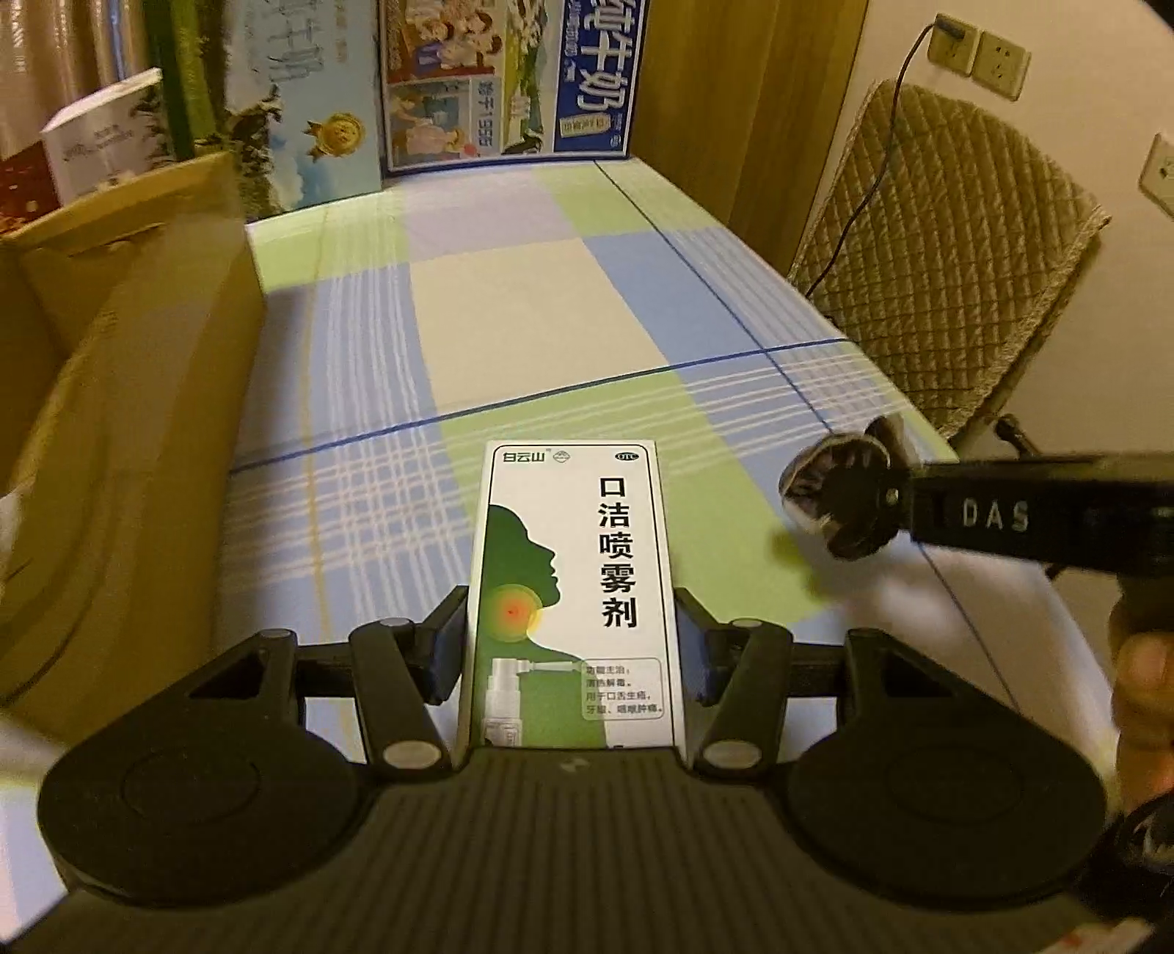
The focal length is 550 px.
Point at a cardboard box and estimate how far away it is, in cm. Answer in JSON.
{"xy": [572, 660], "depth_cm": 12.7}
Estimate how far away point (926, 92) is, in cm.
53.8
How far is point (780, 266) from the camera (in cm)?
97.2
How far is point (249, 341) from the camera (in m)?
0.312
